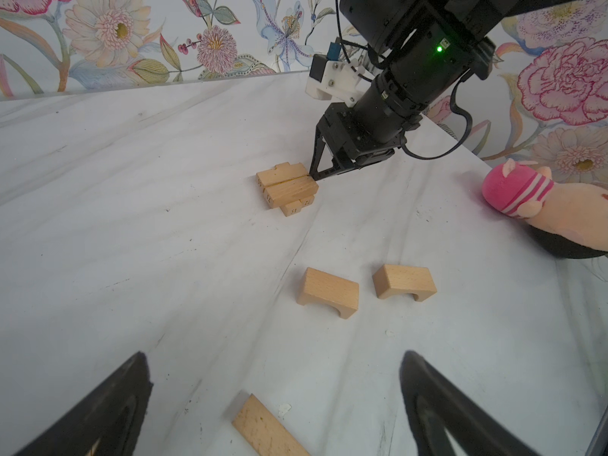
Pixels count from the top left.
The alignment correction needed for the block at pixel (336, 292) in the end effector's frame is 67 mm to the right and 96 mm down.
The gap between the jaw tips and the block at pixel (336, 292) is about 189 mm.
